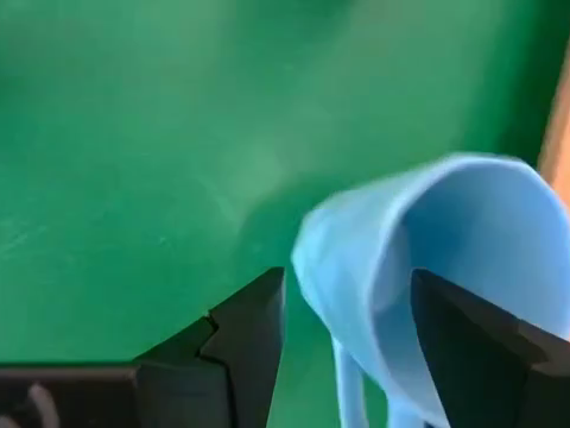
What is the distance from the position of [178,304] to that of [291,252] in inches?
2.39

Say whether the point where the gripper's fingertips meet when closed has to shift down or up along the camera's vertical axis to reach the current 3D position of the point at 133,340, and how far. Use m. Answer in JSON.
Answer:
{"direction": "down", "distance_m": 0.038}

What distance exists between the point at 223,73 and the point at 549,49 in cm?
22.2

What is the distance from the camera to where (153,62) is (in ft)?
0.599

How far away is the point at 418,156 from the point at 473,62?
0.238 feet

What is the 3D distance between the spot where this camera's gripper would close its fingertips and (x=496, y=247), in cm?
8.0

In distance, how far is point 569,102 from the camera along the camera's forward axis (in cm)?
19.7

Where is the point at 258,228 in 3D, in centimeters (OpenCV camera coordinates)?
(-1.3, 0.8, 19.7)

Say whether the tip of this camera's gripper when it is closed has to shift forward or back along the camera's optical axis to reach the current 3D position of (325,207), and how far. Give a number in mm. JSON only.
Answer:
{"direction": "forward", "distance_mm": 86}

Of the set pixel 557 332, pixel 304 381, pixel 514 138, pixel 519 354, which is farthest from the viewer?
pixel 514 138

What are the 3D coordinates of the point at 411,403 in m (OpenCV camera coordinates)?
(0.038, 0.057, 0.112)

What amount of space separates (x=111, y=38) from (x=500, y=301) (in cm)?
20.3

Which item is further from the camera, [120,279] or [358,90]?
[358,90]

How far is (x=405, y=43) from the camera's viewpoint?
8.59 inches

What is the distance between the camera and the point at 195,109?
188 millimetres

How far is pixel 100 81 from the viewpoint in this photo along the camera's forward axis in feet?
0.580

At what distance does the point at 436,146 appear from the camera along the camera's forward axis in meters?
0.225

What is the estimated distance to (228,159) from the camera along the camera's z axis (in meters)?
0.193

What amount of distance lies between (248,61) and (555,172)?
0.560ft

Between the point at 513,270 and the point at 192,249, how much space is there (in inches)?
5.59

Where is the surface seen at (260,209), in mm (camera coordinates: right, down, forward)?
(-12, -2, 198)

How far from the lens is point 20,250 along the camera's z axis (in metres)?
0.170

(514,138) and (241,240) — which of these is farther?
(514,138)

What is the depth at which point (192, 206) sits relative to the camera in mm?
189

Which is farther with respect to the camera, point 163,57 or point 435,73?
point 435,73

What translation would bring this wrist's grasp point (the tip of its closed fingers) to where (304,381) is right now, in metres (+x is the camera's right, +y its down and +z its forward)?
(-0.008, 0.070, 0.098)

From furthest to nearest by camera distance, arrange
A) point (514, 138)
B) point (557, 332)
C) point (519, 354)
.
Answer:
point (514, 138) > point (557, 332) > point (519, 354)
